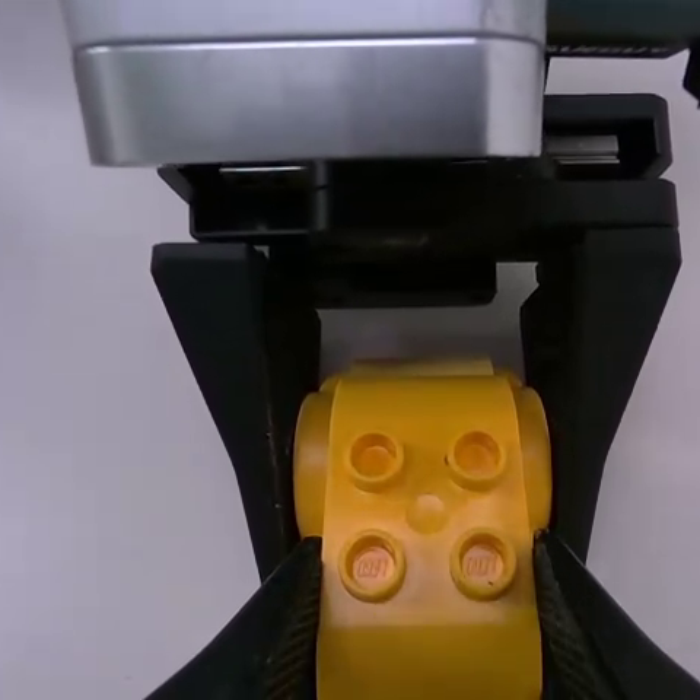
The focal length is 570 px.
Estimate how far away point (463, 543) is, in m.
0.084
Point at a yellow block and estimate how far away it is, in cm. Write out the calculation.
Location: (425, 481)
Edge pixels: (301, 530), (534, 530)
Size in the image = 534 - 301 = 233 px
Real size ~ 3.9 cm
Distance from the camera = focal length * real size / size in the image = 570 * 3.9 / 233 = 9.5 cm
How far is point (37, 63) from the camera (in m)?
0.258
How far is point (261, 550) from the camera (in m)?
0.112
